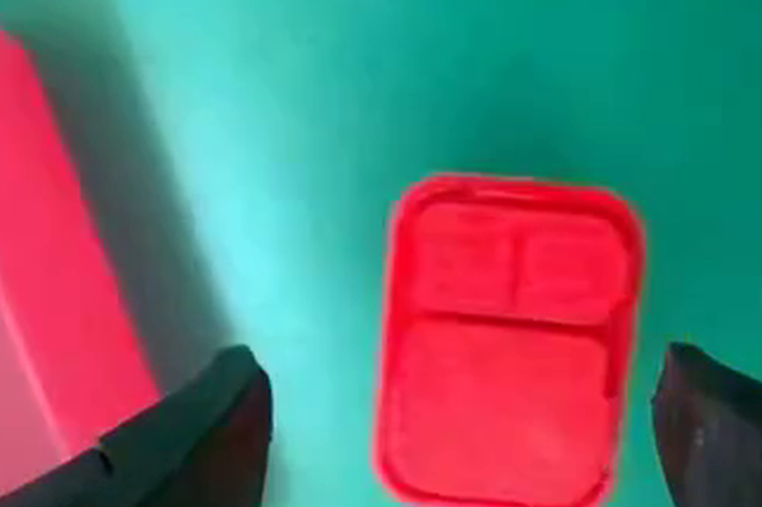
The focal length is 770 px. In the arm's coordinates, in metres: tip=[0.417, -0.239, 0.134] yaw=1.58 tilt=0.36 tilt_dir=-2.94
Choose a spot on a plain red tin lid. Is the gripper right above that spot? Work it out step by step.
Plain red tin lid: at (508, 343)
Spot straight below the gripper: (456, 356)
Offset right in the picture ≈ 0.010 m
Offset up in the picture ≈ 0.002 m
Picture right, in the arm's axes = (cos(yaw), sin(yaw)) = (cos(1.58), sin(1.58)) = (-0.009, 1.000)
Picture up, in the arm's axes = (-sin(yaw), cos(yaw)) = (-1.000, -0.009)
Move = offset right · picture right + offset up · picture up = 0.010 · (-0.009, 1.000) + 0.002 · (-1.000, -0.009) = (-0.002, 0.010) m
Goal = tip + move = (0.417, -0.239) + (-0.002, 0.010) = (0.415, -0.229) m
Length of the move = √((-0.002)² + 0.010²) = 0.010 m
Lined up (within 0.02 m)? 0.010 < 0.02, so yes
